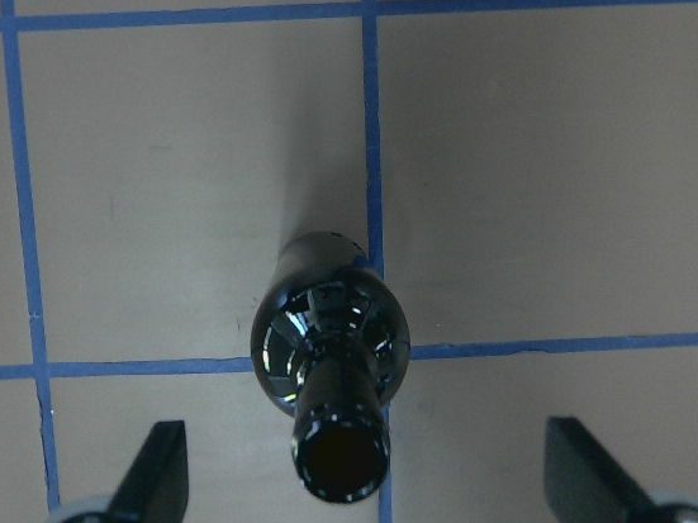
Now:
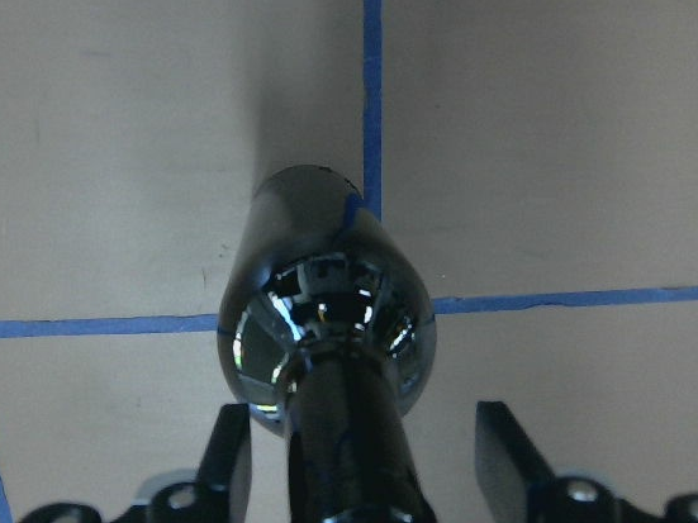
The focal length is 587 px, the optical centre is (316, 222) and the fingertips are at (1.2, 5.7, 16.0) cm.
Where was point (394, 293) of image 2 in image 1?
[378, 313]
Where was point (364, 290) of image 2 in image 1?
[356, 308]
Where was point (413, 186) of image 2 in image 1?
[409, 249]
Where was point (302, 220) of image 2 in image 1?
[312, 261]
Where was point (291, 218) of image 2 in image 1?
[305, 260]
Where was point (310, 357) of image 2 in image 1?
[312, 343]
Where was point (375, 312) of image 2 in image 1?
[364, 323]
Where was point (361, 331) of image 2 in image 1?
[353, 329]
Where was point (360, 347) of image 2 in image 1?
[352, 340]
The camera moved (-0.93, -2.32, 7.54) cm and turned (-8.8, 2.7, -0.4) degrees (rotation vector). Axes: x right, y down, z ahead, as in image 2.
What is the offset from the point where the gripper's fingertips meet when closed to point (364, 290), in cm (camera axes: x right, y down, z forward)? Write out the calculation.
In image 1: (356, 308)
Lens distortion: small
With the camera's turn undone = (356, 308) rotated by (8.8, -2.7, 0.4) degrees = (328, 217)
Shift in y = 217 − 290 = -73 px
Pixels from centre = 217 − 222 = -5 px
Depth = (focal length × move down − pixels from centre × move ahead) ÷ shift = (587 × (-2.32) − (-5) × 7.54) ÷ (-73) = (-1361.84 − (-37.7)) ÷ (-73) = -1324.14 ÷ (-73) = 18.1 cm
Right of the camera = (x − centre x) × depth ÷ focal length = (364 − 316) × 18.1 ÷ 587 = 1.5 cm
Down from the camera = (y − centre y) × depth ÷ focal length = (290 − 222) × 18.1 ÷ 587 = 2.1 cm
Offset = (right, down, depth) − fingertips = (1.5, 2.1, 18.1) − (1.2, 5.7, 16.0) = (0.3, -3.6, 2.1) cm
If I closed now, would that point be between the fingertips? no
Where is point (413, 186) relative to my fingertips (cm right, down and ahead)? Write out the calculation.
In image 1: (409, 249)
Lens distortion: small
With the camera's turn undone = (409, 249) rotated by (8.8, -2.7, 0.4) degrees = (381, 159)
Shift in x = 381 − 413 = -32 px
Pixels from centre = 381 − 316 = 65 px
Depth = (focal length × move right − pixels from centre × move ahead) ÷ shift = (587 × (-0.93) − 65 × 7.54) ÷ (-32) = (-545.91 − 490.1) ÷ (-32) = -1036.01 ÷ (-32) = 32.4 cm
Right of the camera = (x − centre x) × depth ÷ focal length = (413 − 316) × 32.4 ÷ 587 = 5.4 cm
Down from the camera = (y − centre y) × depth ÷ focal length = (186 − 222) × 32.4 ÷ 587 = -2.0 cm
Offset = (right, down, depth) − fingertips = (5.4, -2.0, 32.4) − (1.2, 5.7, 16.0) = (4.2, -7.7, 16.4) cm
If I closed now, would that point be between the fingertips? no
